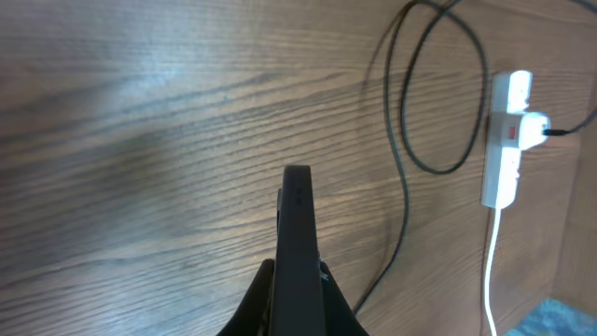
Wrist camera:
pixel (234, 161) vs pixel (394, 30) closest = pixel (234, 161)
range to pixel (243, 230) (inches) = 10.7
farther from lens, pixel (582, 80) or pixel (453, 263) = pixel (582, 80)
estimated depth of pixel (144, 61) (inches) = 8.1
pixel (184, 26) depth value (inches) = 8.5
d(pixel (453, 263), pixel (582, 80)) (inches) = 19.0
